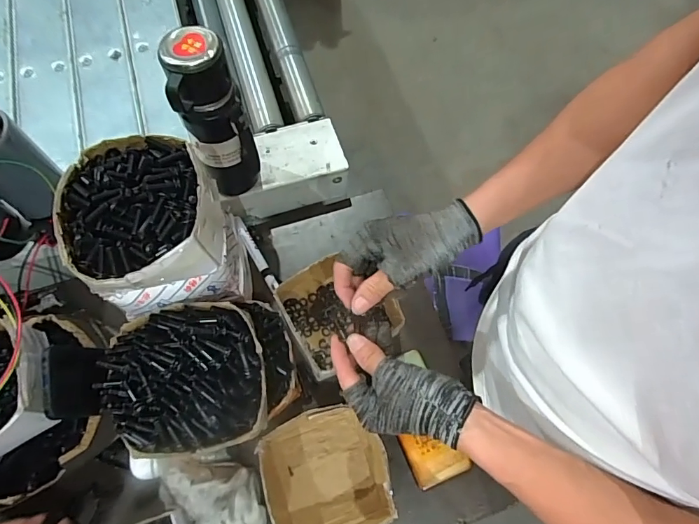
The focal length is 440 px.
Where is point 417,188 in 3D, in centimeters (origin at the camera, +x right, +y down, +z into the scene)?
(22.5, -24.7, 146.9)

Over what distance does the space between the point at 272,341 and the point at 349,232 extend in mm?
219

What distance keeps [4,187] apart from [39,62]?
35.4 centimetres

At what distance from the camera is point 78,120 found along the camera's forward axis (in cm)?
67.8

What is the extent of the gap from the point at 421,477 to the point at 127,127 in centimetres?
67.0

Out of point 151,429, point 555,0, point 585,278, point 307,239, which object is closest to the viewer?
point 585,278

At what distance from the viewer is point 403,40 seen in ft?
5.718

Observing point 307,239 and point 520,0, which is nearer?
point 307,239

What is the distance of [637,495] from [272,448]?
0.400 metres

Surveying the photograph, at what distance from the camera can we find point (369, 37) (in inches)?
68.00

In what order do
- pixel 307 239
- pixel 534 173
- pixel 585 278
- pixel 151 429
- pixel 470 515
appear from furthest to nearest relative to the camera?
pixel 307 239
pixel 470 515
pixel 151 429
pixel 534 173
pixel 585 278

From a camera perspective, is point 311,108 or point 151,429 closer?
point 151,429

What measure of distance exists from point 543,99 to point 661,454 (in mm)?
1599

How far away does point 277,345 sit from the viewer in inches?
21.73

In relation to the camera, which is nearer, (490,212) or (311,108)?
(490,212)

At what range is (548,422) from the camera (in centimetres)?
39.6

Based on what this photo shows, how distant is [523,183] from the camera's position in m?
0.392

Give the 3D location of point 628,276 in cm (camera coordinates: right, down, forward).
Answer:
(18.8, 0.9, 30.5)

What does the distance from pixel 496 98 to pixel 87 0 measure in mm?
1349

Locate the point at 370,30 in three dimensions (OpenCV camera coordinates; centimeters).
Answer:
(7.9, -93.3, 174.5)

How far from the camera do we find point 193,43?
43.0 centimetres

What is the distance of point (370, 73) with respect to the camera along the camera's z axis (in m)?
1.677

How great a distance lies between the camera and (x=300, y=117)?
0.723 meters
